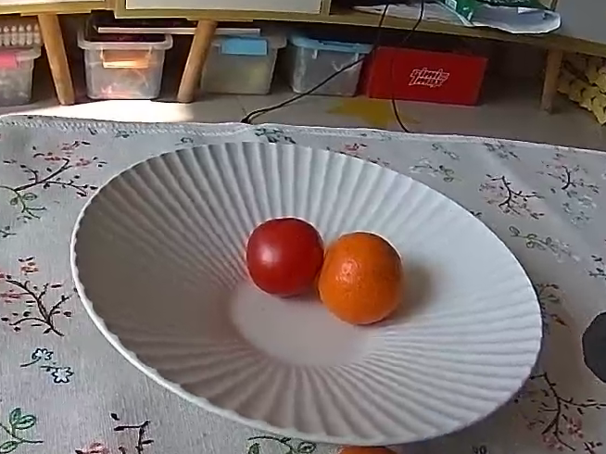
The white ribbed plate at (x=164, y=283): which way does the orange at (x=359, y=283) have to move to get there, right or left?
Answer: left
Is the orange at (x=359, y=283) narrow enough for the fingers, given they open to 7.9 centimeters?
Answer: yes
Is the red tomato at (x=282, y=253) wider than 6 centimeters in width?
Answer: no
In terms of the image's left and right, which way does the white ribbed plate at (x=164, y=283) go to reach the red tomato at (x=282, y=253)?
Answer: right
